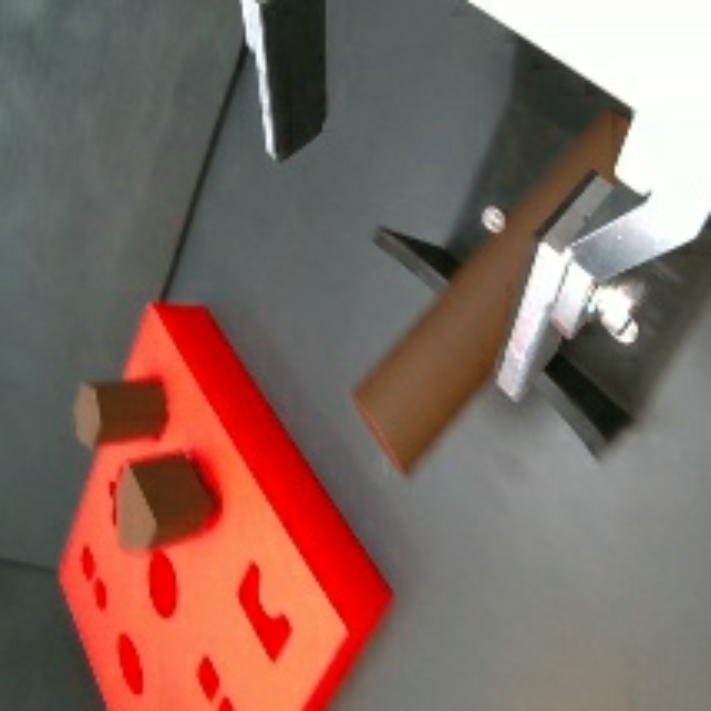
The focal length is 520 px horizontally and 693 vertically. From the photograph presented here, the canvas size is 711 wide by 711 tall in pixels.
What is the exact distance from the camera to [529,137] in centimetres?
26.4

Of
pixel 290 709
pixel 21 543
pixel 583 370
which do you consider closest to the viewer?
pixel 583 370

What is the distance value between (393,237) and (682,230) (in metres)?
0.161

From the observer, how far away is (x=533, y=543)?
0.899 feet

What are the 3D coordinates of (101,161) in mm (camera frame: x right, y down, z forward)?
(-197, -113, 401)

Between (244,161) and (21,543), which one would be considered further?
(21,543)

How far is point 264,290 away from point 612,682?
28.1 centimetres

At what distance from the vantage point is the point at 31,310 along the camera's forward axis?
1.426 ft

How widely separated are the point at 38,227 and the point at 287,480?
259 millimetres

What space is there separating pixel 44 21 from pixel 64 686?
0.418 m

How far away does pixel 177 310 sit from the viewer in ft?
1.298

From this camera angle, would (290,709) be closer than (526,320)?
No

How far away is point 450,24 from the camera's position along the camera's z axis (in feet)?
0.973

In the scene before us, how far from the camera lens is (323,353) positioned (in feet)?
1.160

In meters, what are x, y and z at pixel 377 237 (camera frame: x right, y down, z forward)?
(0.010, -0.041, 0.240)

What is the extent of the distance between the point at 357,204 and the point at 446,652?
212 millimetres

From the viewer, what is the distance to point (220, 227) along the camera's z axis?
1.351 feet

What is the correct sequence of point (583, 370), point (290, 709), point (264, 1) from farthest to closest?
point (290, 709) > point (583, 370) > point (264, 1)

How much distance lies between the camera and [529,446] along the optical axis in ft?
0.899

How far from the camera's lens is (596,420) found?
20.1 cm

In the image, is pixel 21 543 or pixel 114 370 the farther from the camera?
pixel 21 543

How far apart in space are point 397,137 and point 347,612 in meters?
0.212

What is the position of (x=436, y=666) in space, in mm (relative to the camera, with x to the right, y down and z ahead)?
(48, 137, 307)
